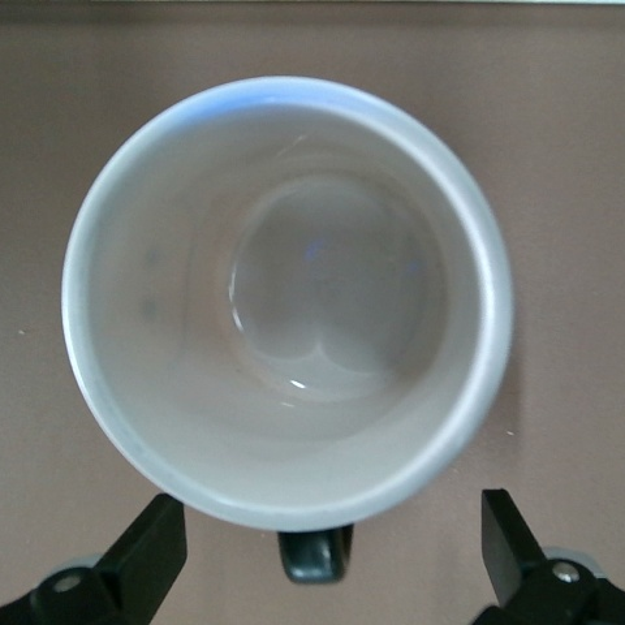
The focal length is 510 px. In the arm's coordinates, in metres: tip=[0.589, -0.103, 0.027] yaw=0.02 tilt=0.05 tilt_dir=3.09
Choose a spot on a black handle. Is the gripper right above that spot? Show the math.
Black handle: pixel (314, 556)
Spot straight below the gripper: (334, 498)
Offset right in the picture ≈ -0.002 m
Offset up in the picture ≈ -0.001 m
Picture right, in the arm's axes = (cos(yaw), sin(yaw)) = (cos(0.02), sin(0.02)) = (1.000, 0.020)
Picture up, in the arm's axes = (-sin(yaw), cos(yaw)) = (-0.020, 1.000)
Move = offset right × picture right + offset up × picture up = -0.002 × (1.000, 0.020) + (-0.001) × (-0.020, 1.000) = (-0.002, -0.001) m
New position = tip + move = (0.589, -0.103) + (-0.002, -0.001) = (0.587, -0.104) m
Length of the move = √((-0.002)² + (-0.001)²) = 0.002 m
Lined up (within 0.02 m)? 0.002 < 0.02, so yes
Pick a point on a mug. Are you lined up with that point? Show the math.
Mug: pixel (288, 289)
Spot straight below the gripper: (334, 498)
Offset right in the picture ≈ -0.020 m
Offset up in the picture ≈ 0.065 m
Picture right, in the arm's axes = (cos(yaw), sin(yaw)) = (cos(0.02), sin(0.02)) = (1.000, 0.020)
Picture up, in the arm's axes = (-sin(yaw), cos(yaw)) = (-0.020, 1.000)
Move = offset right × picture right + offset up × picture up = -0.020 × (1.000, 0.020) + 0.065 × (-0.020, 1.000) = (-0.021, 0.065) m
New position = tip + move = (0.589, -0.103) + (-0.021, 0.065) = (0.568, -0.038) m
Length of the move = √((-0.021)² + 0.065²) = 0.068 m
Lined up (within 0.02 m)? 0.068 ≥ 0.02, so no
